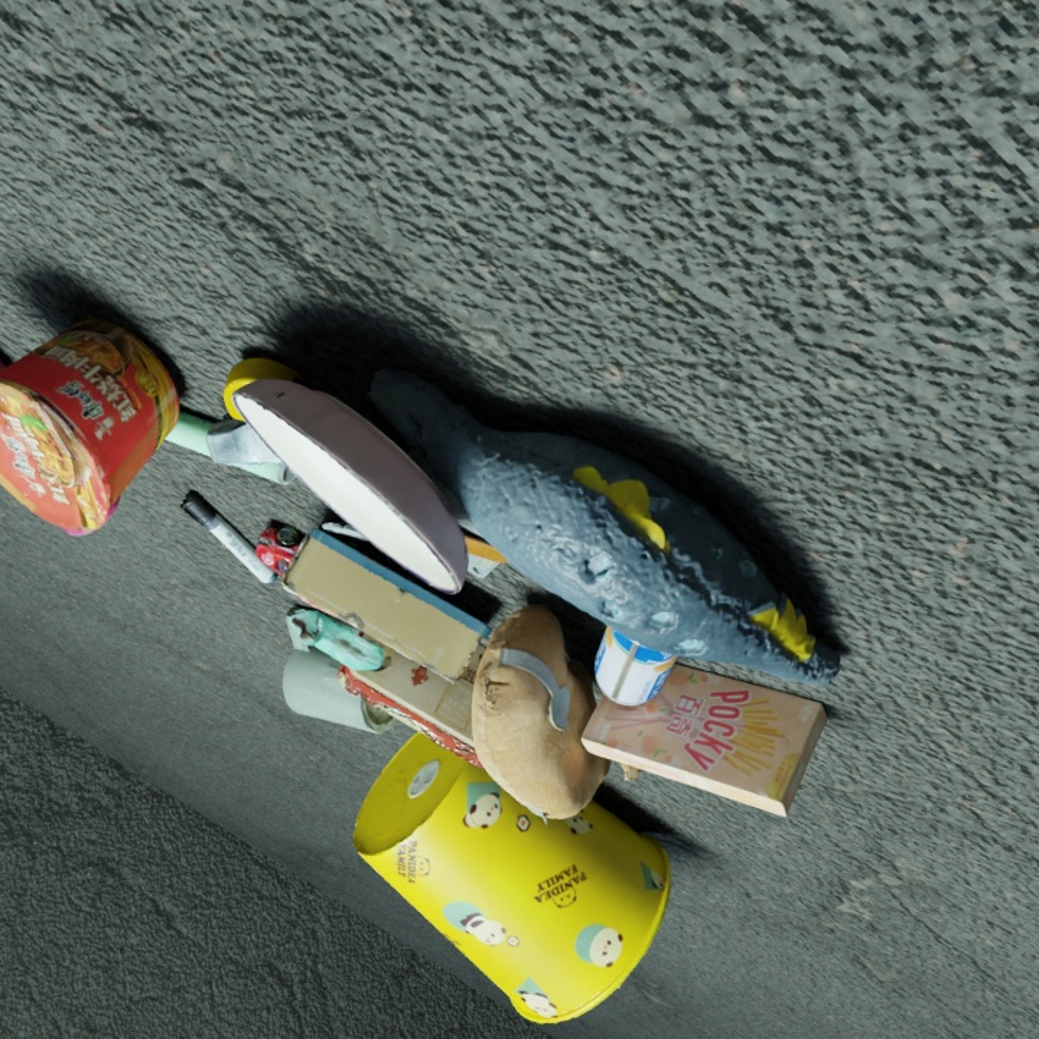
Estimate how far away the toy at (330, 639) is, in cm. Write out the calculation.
Edge pixels: (286, 620), (386, 660)
True size ≈ 9.0 cm
Size in pixels = sqrt((386 - 286)^2 + (660 - 620)^2) = 108 px
Focal length ≈ 1320 px
Depth = focal length * true size / size in pixels = 1320 * 9.0 / 108 = 110.0 cm
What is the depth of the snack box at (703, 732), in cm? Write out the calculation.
Edge pixels: (595, 705), (809, 761)
True size ≈ 16.3 cm
Size in pixels = sqrt((809 - 595)^2 + (761 - 705)^2) = 221 px
Depth = focal length * true size / size in pixels = 1320 * 16.3 / 221 = 97.4 cm
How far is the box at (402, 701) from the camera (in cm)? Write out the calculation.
Edge pixels: (340, 672), (475, 751)
True size ≈ 14.0 cm
Size in pixels = sqrt((475 - 340)^2 + (751 - 672)^2) = 156 px
Depth = focal length * true size / size in pixels = 1320 * 14.0 / 156 = 118.5 cm
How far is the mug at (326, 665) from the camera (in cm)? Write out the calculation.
Edge pixels: (290, 609), (382, 732)
True size ≈ 15.5 cm
Size in pixels = sqrt((382 - 290)^2 + (732 - 609)^2) = 154 px
Depth = focal length * true size / size in pixels = 1320 * 15.5 / 154 = 132.9 cm
